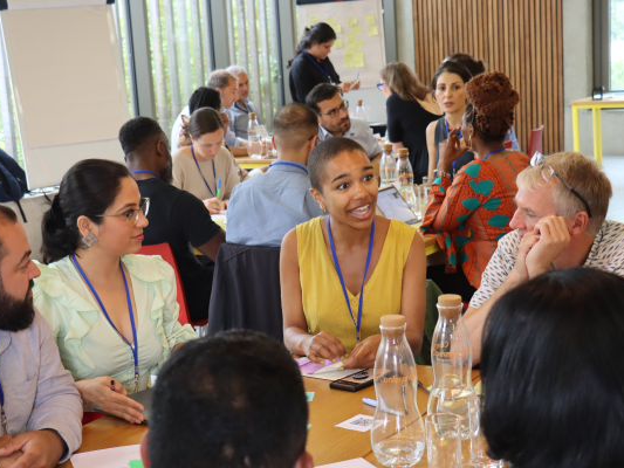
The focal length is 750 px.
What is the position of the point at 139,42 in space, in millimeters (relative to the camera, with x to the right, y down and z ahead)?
(-1816, -2019, 7909)

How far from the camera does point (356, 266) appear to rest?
2.57 metres

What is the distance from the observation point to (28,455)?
1.63 metres

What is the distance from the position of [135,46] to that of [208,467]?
7600 millimetres

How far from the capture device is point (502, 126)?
369cm

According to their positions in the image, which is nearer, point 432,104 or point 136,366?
point 136,366

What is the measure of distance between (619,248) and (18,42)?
16.6 feet

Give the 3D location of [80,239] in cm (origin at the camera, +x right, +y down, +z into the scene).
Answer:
(-73, 2, 236)

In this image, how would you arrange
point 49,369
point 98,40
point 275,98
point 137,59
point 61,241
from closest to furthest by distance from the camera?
1. point 49,369
2. point 61,241
3. point 98,40
4. point 137,59
5. point 275,98

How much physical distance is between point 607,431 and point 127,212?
1792mm

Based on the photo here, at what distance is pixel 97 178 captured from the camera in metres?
2.40

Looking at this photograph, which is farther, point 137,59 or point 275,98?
point 275,98

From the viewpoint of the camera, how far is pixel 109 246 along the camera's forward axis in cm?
236

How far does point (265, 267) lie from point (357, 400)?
1.07 metres

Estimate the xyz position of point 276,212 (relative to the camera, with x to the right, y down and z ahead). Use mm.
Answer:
(-165, -102, 3524)

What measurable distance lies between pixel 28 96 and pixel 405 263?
4.38m

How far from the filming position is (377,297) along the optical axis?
2.50 meters

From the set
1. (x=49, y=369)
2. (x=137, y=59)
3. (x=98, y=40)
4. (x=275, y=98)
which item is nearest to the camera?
(x=49, y=369)

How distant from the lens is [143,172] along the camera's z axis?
393cm

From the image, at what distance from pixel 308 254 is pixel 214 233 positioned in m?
1.24

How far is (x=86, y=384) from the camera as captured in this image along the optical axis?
2.01m

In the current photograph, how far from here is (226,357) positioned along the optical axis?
877mm

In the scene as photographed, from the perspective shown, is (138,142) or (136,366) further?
(138,142)
